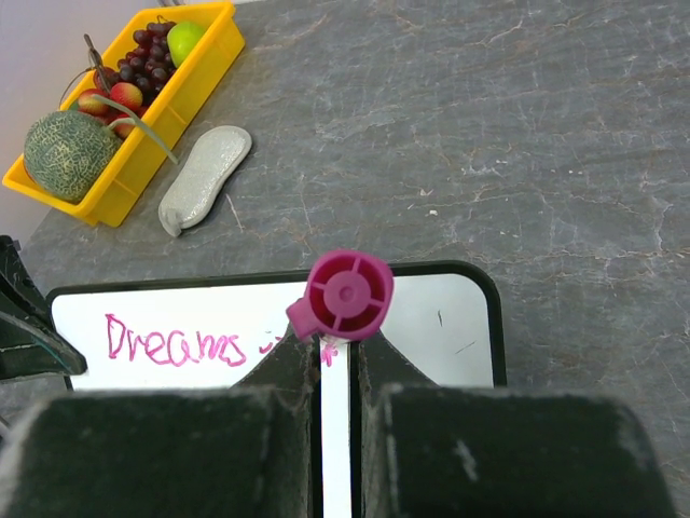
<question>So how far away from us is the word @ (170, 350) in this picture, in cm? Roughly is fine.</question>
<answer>26</answer>
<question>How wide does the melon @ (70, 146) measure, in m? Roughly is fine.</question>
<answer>0.09</answer>
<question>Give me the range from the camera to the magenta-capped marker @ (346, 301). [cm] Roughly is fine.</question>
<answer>8</answer>
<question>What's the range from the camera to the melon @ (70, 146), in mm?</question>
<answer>501</answer>
